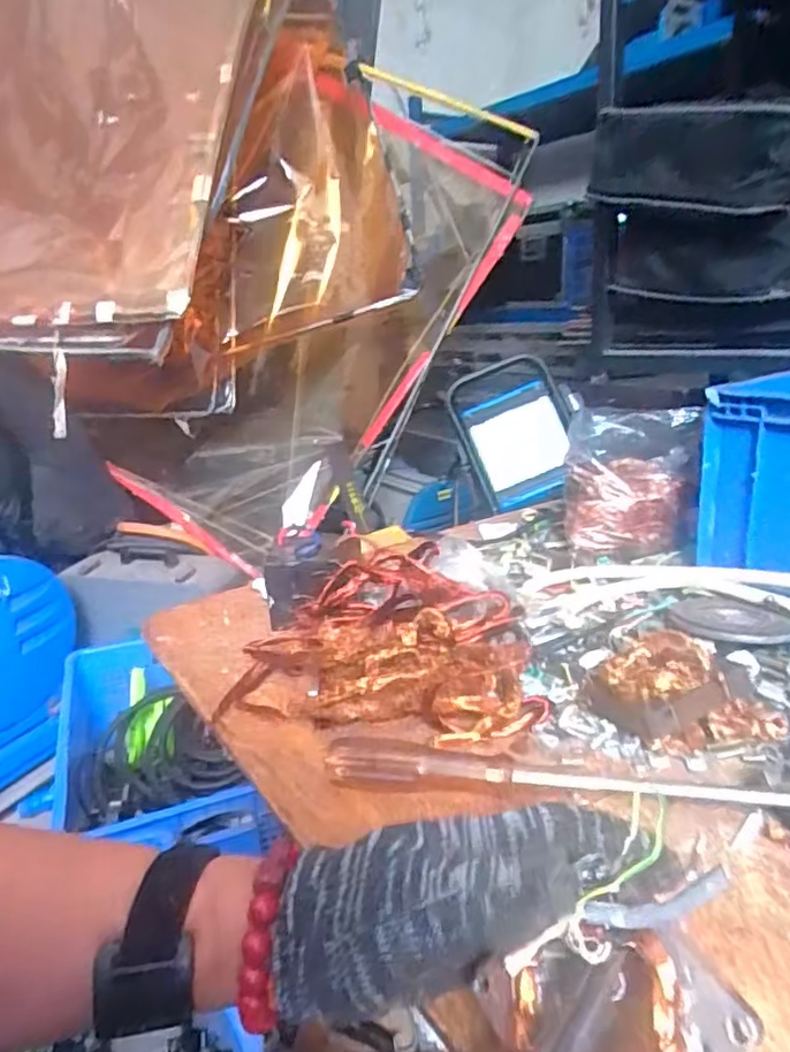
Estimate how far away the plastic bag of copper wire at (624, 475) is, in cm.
69.6
